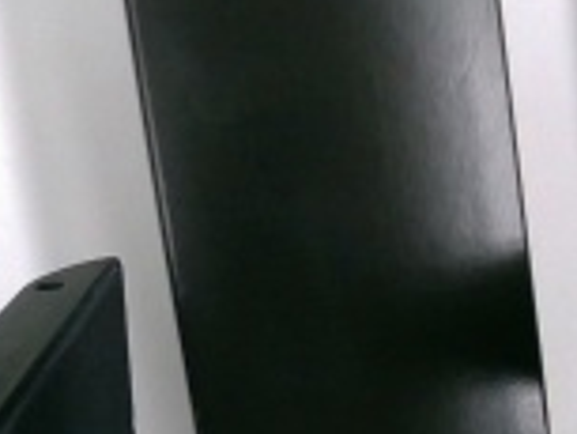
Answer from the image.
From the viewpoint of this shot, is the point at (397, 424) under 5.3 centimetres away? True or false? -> False
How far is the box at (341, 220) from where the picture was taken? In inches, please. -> 4.2 inches
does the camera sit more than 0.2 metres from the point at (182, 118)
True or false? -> False
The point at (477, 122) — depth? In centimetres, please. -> 10.8 centimetres
